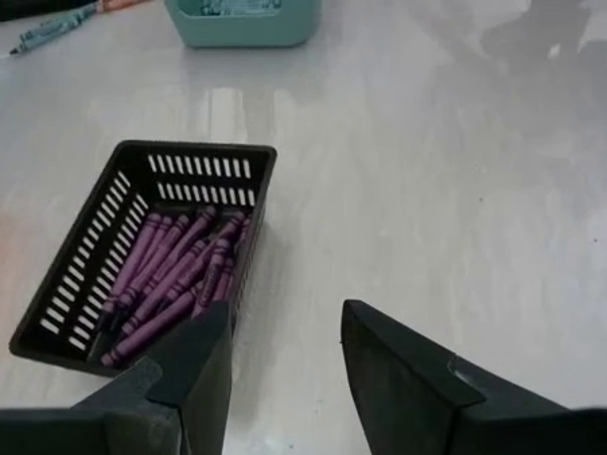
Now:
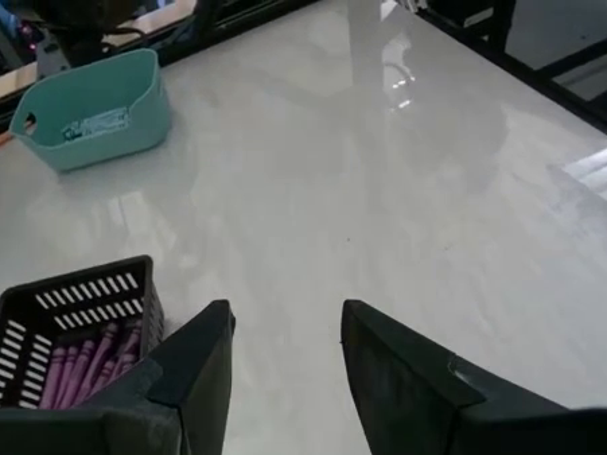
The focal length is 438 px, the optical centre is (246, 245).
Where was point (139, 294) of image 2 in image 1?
[249, 185]
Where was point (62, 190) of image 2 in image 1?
[187, 66]
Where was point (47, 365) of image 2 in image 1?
[140, 226]
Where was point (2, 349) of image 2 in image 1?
[107, 195]
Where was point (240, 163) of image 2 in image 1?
[379, 89]
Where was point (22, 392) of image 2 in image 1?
[113, 242]
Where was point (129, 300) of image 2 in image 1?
[236, 189]
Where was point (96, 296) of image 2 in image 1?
[206, 174]
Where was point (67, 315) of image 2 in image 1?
[171, 185]
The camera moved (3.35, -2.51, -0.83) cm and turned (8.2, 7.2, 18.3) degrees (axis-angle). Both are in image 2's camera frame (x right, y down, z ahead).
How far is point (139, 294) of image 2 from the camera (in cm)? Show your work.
Match in image 1: (249, 185)
Lens distortion: small
With the camera's turn undone = (249, 185) rotated by (-8.2, -7.2, -18.3) degrees = (186, 258)
Parallax in x = 186 - 139 = 47 px
Pixels from centre = 186 - 246 = -60 px
Depth = (focal length × move right - pixels from centre × move ahead) / parallax = (438 × 3.35 - (-60) × (-0.83)) / 47 = (1467.3 - 49.8) / 47 = 1417.5 / 47 = 30.2 cm
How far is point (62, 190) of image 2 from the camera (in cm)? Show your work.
Match in image 1: (187, 66)
Lens distortion: small
With the camera's turn undone = (187, 66) rotated by (-8.2, -7.2, -18.3) degrees = (91, 166)
Parallax in x = 91 - 62 = 29 px
Pixels from centre = 91 - 246 = -155 px
Depth = (focal length × move right - pixels from centre × move ahead) / parallax = (438 × 3.35 - (-155) × (-0.83)) / 29 = (1467.3 - 128.65) / 29 = 1338.65 / 29 = 46.2 cm
